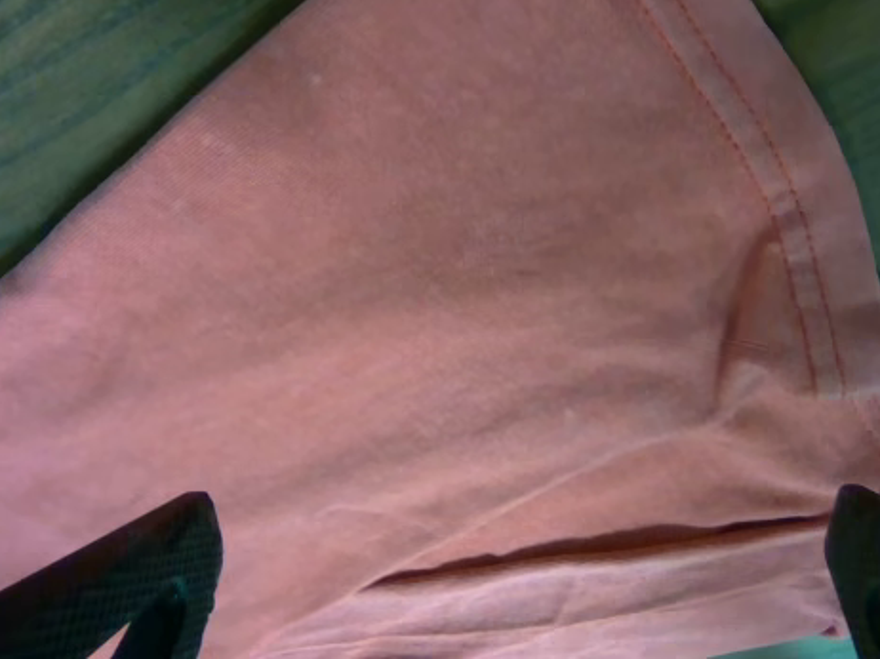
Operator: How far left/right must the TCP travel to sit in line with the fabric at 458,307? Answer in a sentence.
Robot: Laterally, the fabric at 458,307 lies away from the gripper tips by 1.6 cm to the left.
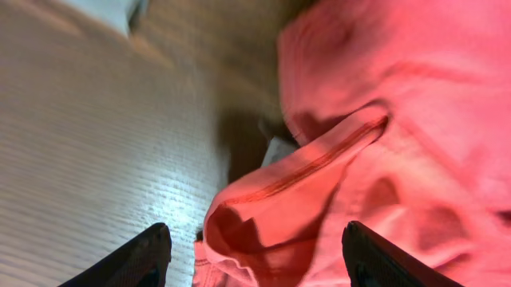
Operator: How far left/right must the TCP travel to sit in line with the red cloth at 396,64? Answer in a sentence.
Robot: Laterally, the red cloth at 396,64 lies away from the gripper tips by 9.5 cm to the right.
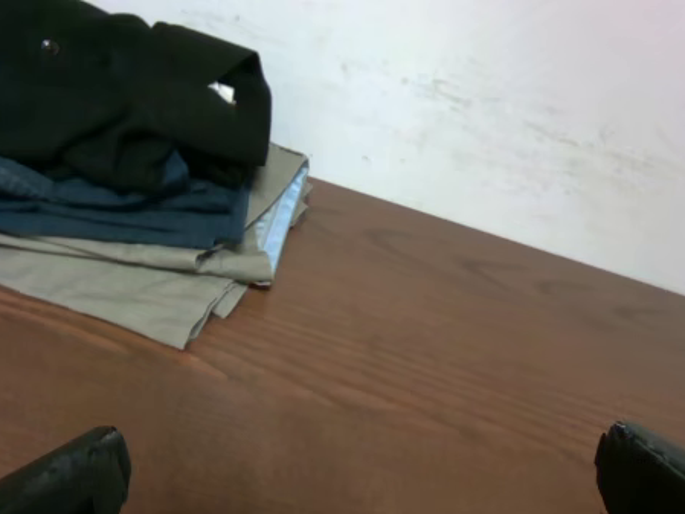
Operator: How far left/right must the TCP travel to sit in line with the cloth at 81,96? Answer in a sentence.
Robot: Laterally, the cloth at 81,96 lies away from the gripper tips by 20.2 cm to the left.
